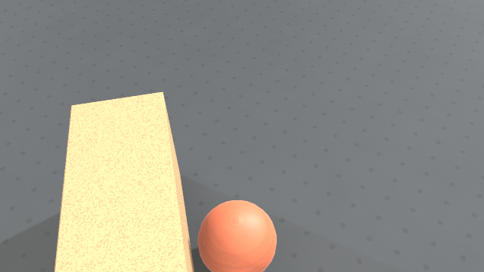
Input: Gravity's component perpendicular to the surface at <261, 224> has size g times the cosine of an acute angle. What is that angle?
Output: 37°.
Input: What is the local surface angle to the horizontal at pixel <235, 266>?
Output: 64°.
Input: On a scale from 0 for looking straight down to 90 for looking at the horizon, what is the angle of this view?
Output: 42°.
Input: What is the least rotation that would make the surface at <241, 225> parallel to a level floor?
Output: 10°.
